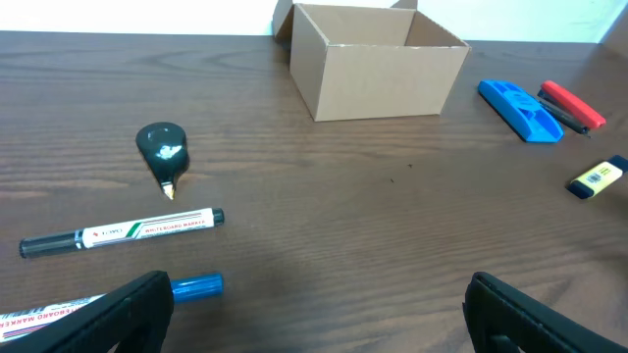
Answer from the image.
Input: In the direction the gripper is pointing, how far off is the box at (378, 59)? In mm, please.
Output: 305
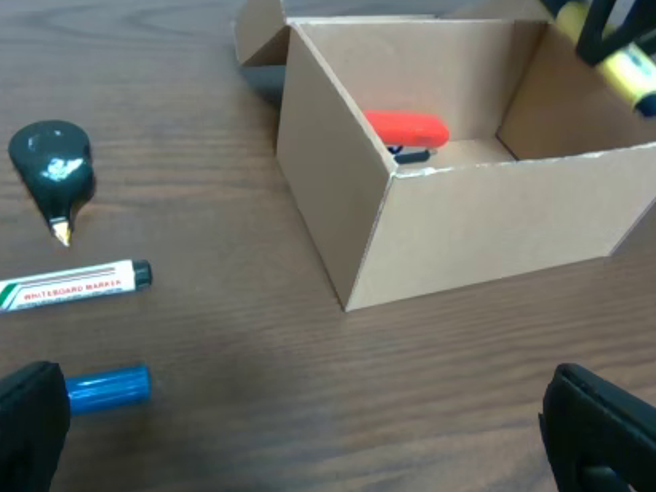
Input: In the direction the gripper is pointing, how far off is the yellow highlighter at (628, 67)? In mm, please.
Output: 211
